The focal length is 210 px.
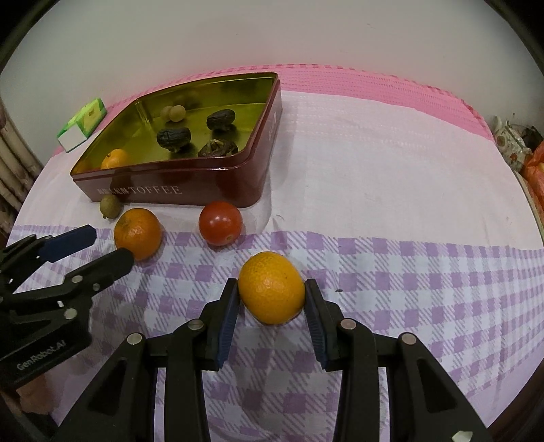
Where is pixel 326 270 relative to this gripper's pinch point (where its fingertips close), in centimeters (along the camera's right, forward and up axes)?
(3.6, 0.5, 1.1)

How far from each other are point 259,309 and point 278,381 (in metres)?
0.05

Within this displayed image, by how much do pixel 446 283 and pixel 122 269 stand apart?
23.7cm

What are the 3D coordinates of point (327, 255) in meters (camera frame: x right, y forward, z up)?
(0.039, 0.139, -0.017)

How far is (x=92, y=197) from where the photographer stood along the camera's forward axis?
0.19 metres

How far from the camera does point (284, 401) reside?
9.4 centimetres

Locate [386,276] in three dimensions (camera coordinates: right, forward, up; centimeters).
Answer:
(8.1, 12.8, -3.2)

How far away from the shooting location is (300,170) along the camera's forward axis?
0.593 feet

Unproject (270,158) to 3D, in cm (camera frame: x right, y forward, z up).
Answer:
(0.0, 18.7, 6.7)

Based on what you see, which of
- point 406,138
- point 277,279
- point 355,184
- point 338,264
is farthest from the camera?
point 406,138

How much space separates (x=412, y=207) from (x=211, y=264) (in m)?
0.17

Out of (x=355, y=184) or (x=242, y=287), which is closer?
(x=242, y=287)

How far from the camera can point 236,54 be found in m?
0.33

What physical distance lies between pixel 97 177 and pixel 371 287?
0.848 ft

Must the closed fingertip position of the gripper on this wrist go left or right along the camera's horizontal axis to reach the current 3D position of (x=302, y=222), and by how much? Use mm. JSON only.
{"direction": "right", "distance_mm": 23}

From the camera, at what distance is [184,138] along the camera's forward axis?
19.7 centimetres

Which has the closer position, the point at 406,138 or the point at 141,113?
the point at 406,138

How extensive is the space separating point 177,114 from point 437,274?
34.7 centimetres

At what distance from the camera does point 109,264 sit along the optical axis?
10.2cm

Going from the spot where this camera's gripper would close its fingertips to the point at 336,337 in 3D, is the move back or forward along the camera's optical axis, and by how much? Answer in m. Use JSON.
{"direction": "back", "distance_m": 0.057}

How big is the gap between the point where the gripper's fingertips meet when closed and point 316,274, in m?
0.03

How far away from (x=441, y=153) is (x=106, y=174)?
14.86 inches

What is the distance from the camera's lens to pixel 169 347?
6.2 centimetres

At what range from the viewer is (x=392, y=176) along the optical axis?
172 mm

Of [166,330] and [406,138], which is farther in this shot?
[406,138]

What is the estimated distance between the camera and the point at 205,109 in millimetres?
260

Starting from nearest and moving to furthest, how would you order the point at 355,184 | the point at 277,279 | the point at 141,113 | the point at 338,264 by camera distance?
the point at 277,279
the point at 338,264
the point at 355,184
the point at 141,113
